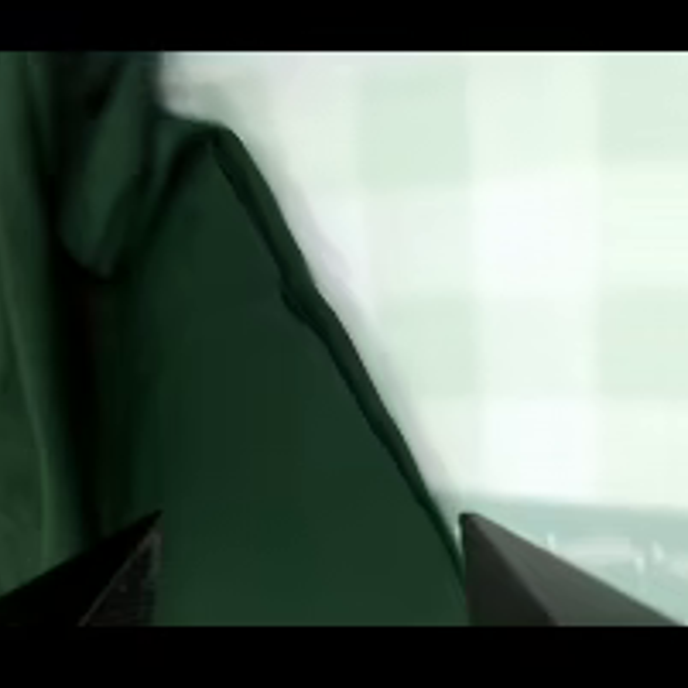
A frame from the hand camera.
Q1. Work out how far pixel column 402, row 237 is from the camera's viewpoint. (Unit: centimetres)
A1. approximately 29.5 cm

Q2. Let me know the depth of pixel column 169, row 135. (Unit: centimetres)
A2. approximately 31.4 cm

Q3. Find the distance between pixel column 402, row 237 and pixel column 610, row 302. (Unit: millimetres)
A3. approximately 77 mm

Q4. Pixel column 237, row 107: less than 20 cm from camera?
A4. no

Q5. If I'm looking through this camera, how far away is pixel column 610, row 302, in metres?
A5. approximately 0.266 m

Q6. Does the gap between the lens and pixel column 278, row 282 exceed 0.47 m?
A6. no

